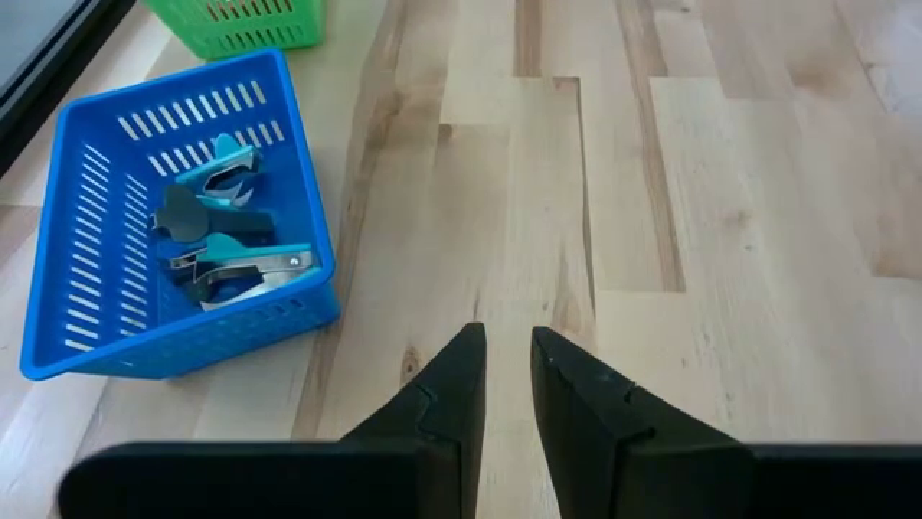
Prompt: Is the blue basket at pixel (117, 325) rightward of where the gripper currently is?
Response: No

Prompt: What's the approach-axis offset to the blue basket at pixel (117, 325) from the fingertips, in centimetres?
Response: 8.7 cm

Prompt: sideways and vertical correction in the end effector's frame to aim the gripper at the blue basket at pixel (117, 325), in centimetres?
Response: Left 16.5 cm, down 4.0 cm

